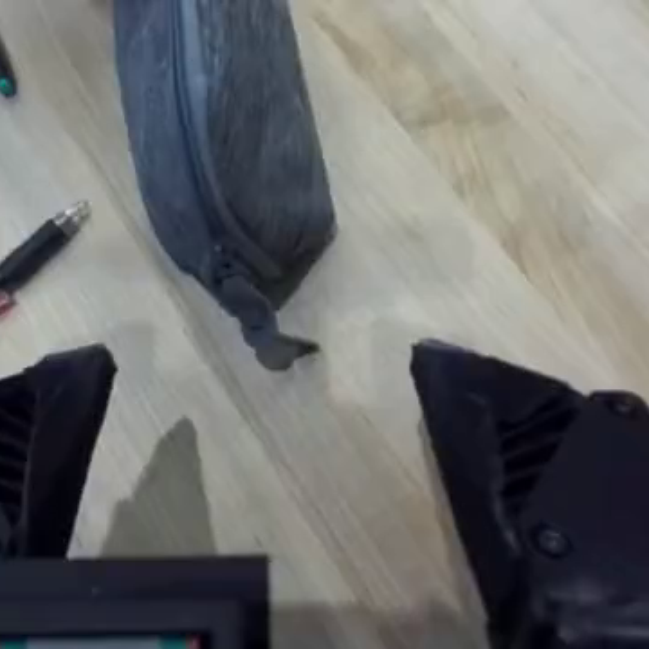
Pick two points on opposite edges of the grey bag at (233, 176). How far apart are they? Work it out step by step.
Actual size ≈ 7.6 cm
Edge pixels: (145, 196), (321, 158)
Size in the image = √((321 - 145)² + (196 - 158)²) = 180 px
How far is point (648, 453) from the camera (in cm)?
12.6
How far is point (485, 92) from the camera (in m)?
0.32
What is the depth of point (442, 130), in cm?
31.1
